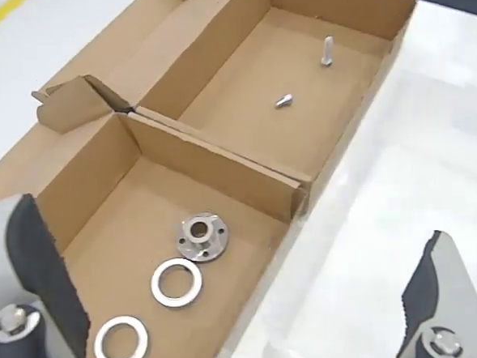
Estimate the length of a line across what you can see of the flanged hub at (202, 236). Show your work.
Real size: about 5.1 cm
Edge pixels: (202, 212), (202, 262)
Size in the image = 262 - 212 = 50 px
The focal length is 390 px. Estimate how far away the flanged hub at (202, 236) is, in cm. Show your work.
Distance from the camera = focal length * real size / size in the image = 390 * 5.1 / 50 = 39.8 cm
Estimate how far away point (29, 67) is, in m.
1.587
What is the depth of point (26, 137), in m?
0.603
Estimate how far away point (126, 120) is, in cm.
42.8
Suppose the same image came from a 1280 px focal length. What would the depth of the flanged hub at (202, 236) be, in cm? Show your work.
Distance from the camera = focal length * real size / size in the image = 1280 * 5.1 / 50 = 130.6 cm
